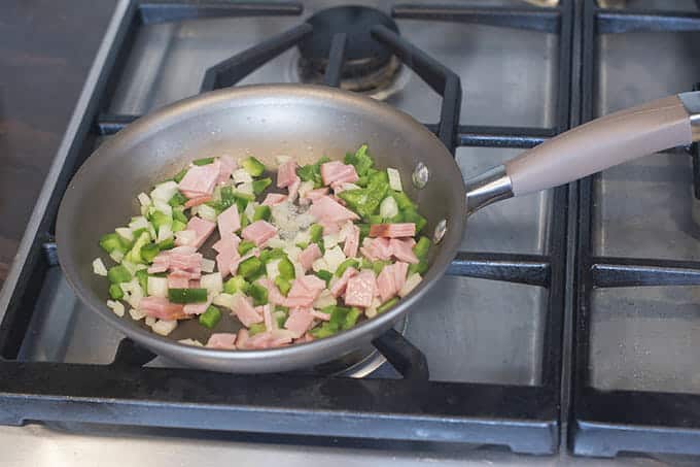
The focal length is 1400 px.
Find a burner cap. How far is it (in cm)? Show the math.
Pixel: (356, 41)
Edge pixels: (305, 38), (396, 32)
Apparent span = sqrt((396 - 305)^2 + (38 - 32)^2) = 91 px
Physical span ≈ 6.8 cm
Depth = focal length * physical span / apparent span = 1400 * 6.8 / 91 = 104.6 cm
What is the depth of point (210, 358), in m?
0.773
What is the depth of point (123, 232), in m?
0.904
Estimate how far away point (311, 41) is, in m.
1.044
